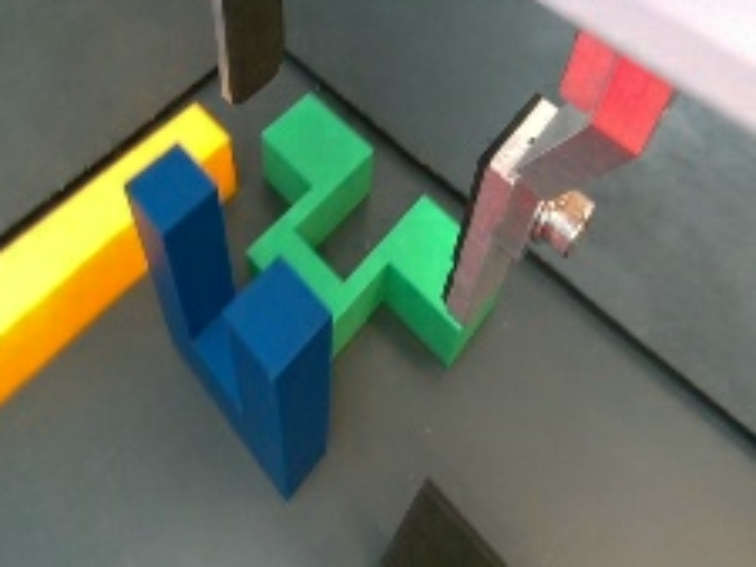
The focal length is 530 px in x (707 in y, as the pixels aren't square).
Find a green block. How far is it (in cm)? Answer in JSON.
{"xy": [314, 156], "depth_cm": 33.6}
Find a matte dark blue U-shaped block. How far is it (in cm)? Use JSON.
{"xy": [263, 353], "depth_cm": 19.1}
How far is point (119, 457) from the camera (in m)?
0.276
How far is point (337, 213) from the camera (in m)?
0.341
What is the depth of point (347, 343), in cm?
30.8
